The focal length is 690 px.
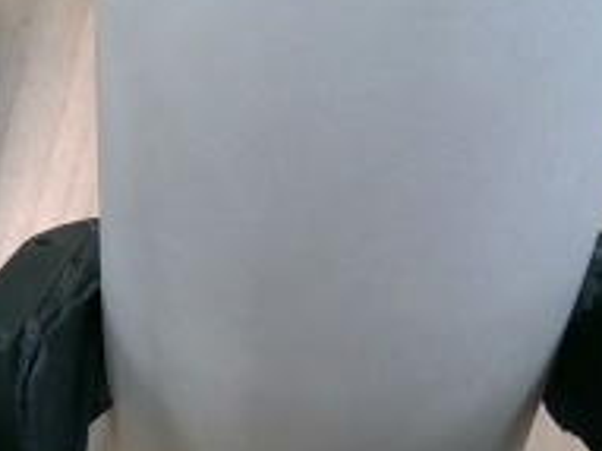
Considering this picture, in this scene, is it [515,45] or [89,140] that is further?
[89,140]

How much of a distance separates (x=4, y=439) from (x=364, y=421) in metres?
0.037

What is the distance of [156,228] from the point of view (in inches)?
2.64

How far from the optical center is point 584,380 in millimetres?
87

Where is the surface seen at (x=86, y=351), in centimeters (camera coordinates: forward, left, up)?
(8.3, 2.7, -1.6)

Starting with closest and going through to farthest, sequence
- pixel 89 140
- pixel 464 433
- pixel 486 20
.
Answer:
pixel 486 20
pixel 464 433
pixel 89 140

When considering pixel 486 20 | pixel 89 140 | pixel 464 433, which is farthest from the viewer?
pixel 89 140

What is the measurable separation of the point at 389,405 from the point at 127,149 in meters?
0.037

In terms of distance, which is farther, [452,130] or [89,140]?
[89,140]

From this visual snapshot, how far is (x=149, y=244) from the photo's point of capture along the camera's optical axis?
0.224ft

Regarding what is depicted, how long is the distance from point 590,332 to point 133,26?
64mm

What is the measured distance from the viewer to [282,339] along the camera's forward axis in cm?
6.6

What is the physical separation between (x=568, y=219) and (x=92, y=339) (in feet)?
0.186

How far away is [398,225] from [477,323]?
1.4cm

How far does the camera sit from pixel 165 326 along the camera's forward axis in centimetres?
7.1

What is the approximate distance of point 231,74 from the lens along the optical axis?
2.27 inches

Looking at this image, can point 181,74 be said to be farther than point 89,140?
No

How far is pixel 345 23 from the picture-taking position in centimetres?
5.4

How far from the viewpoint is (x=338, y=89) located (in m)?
0.056

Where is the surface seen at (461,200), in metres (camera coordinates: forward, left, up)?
(0.060, -0.014, 0.002)

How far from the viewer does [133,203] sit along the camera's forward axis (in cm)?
6.8

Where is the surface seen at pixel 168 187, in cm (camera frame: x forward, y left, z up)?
(6.4, 1.3, 0.4)
